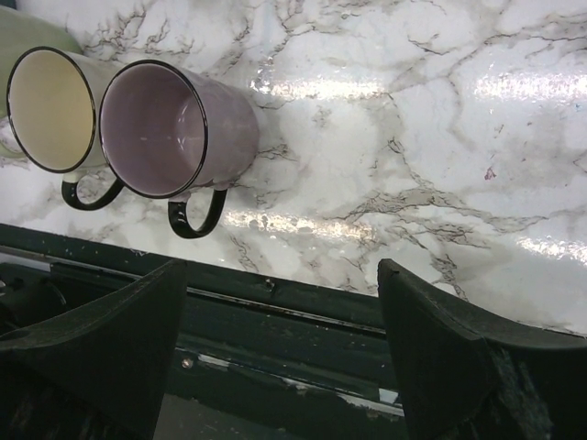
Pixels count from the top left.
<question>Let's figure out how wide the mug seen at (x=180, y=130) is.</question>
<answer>About 10.8cm.</answer>
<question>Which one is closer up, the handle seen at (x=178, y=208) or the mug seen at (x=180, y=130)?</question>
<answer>The handle.</answer>
